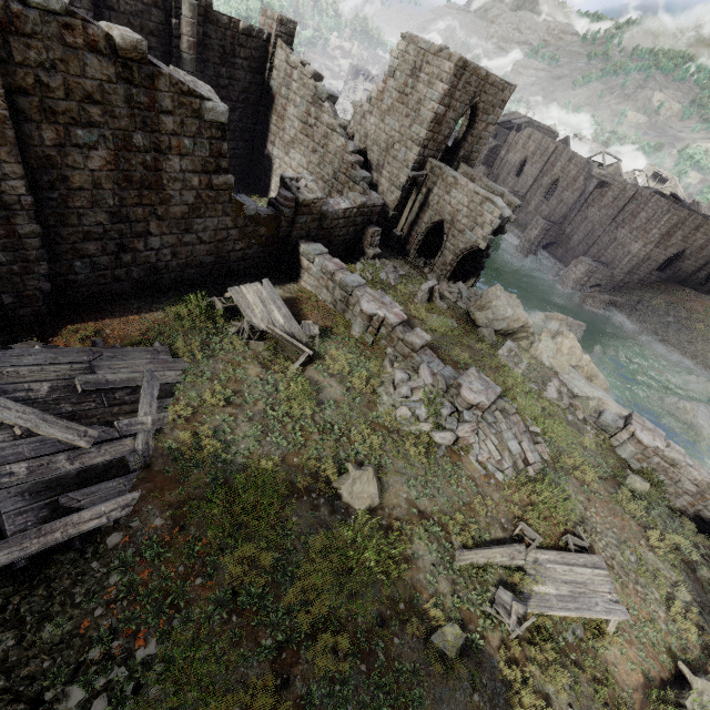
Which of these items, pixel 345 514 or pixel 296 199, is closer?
pixel 345 514

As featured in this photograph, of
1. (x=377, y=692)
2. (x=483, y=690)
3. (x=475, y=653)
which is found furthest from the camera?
(x=475, y=653)

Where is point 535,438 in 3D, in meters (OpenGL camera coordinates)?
(6.15, -2.86, -12.11)

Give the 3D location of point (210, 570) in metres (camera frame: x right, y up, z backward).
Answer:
(-2.65, -3.95, -6.49)

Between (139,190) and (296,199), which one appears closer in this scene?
(139,190)

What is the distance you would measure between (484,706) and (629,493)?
28.1ft

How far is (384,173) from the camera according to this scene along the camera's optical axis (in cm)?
2184

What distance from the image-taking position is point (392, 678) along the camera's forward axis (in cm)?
613

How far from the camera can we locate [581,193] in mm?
40875

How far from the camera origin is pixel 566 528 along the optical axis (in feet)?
31.7

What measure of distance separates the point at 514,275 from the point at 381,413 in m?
30.9

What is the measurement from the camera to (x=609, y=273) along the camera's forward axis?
35969 millimetres

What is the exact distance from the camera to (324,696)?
18.8 ft

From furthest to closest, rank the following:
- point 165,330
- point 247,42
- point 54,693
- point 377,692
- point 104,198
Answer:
point 247,42 > point 165,330 > point 104,198 > point 377,692 > point 54,693

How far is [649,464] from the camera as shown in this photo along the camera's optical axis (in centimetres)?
1351

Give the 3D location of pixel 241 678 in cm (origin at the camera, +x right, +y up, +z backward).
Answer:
(-180, -511, -561)

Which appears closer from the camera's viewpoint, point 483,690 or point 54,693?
point 54,693

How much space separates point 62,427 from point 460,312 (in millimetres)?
16479

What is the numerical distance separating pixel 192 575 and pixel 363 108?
81.6ft

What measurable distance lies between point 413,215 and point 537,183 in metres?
36.0

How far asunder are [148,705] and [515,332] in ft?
60.6

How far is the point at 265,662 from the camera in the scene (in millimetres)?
5809

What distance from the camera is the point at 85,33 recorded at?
706 centimetres
